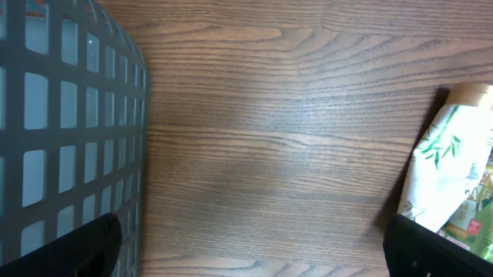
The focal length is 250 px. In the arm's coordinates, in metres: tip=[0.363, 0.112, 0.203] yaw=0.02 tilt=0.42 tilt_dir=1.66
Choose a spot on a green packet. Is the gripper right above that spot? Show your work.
Green packet: at (466, 230)
Going straight down, the gripper lands at: (252, 161)
Error right in the image ≈ 0.235 m
Error up in the image ≈ -0.068 m
Image right, in the arm's axes = (cos(yaw), sin(yaw)) = (cos(0.02), sin(0.02)) = (1.000, 0.020)
Image up, in the arm's axes = (-sin(yaw), cos(yaw)) = (-0.020, 1.000)
Move = error right × image right + error up × image up = 0.235 × (1.000, 0.020) + (-0.068) × (-0.020, 1.000) = (0.236, -0.063) m
Target = tip + move = (0.363, 0.112) + (0.236, -0.063) = (0.599, 0.049) m
Length of the move = √(0.236² + (-0.063)²) = 0.244 m
Lined up (within 0.02 m)? 0.244 ≥ 0.02, so no
